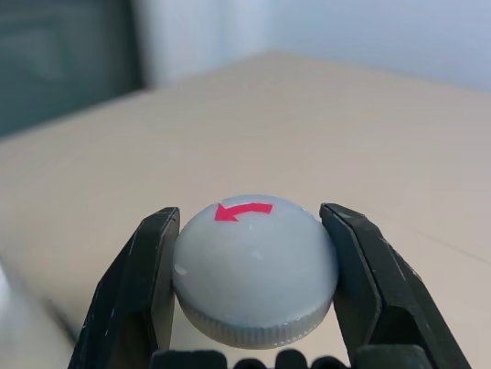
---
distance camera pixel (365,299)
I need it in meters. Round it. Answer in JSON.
{"estimate_m": 0.09}

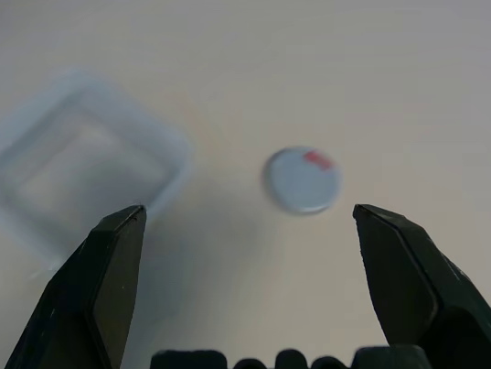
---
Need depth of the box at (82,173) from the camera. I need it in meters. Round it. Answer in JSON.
{"estimate_m": 0.25}

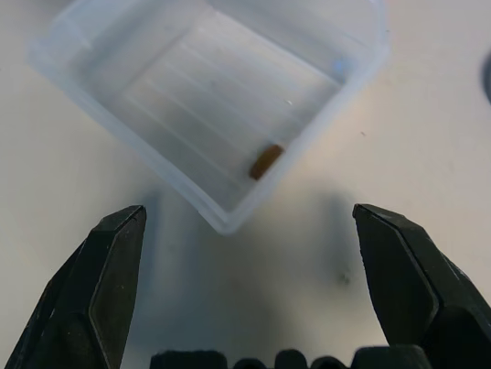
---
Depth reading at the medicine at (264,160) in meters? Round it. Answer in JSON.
{"estimate_m": 0.16}

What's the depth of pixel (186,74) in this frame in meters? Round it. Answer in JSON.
{"estimate_m": 0.19}

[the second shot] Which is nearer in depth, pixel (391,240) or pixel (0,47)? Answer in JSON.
{"estimate": "pixel (391,240)"}

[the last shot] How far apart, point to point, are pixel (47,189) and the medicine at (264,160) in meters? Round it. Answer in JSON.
{"estimate_m": 0.11}

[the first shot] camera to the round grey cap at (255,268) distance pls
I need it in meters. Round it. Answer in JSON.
{"estimate_m": 0.10}

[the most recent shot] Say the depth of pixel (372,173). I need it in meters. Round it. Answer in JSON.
{"estimate_m": 0.16}

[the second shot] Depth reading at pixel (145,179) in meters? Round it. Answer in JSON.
{"estimate_m": 0.25}

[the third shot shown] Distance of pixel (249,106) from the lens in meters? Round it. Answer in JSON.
{"estimate_m": 0.18}

